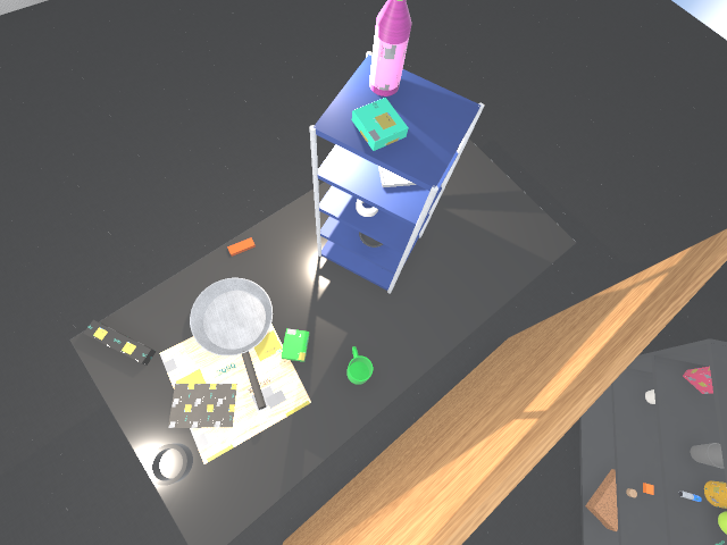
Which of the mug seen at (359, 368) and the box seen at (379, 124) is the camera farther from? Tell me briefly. The farther one is the mug.
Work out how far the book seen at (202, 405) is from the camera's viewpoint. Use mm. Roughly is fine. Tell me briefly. The book seen at (202, 405) sits about 1119 mm away.
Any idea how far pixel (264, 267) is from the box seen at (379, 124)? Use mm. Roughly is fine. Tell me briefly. That's roughly 703 mm.
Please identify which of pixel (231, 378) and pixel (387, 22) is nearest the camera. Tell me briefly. Pixel (387, 22), I think.
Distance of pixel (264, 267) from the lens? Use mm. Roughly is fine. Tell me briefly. Pixel (264, 267) sits about 1295 mm away.
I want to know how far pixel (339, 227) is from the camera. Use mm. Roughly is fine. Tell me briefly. That's 1186 mm.
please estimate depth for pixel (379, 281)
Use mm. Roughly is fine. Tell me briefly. About 1293 mm.
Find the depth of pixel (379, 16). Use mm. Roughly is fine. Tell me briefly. Roughly 678 mm from the viewpoint.
